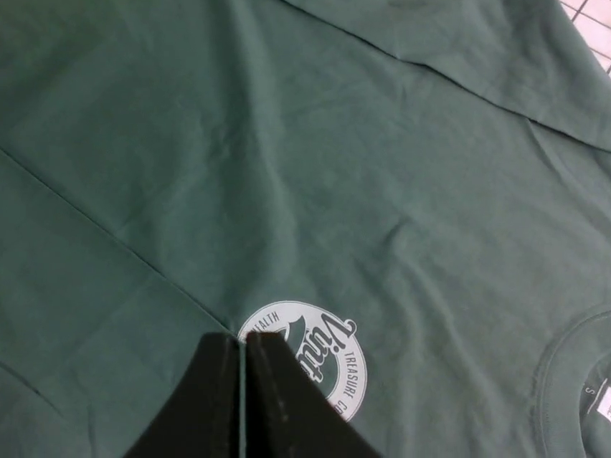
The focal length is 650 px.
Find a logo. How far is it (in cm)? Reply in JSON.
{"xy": [319, 335], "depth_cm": 38.4}
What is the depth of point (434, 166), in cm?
46.1
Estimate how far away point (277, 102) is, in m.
0.484
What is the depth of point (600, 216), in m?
0.456
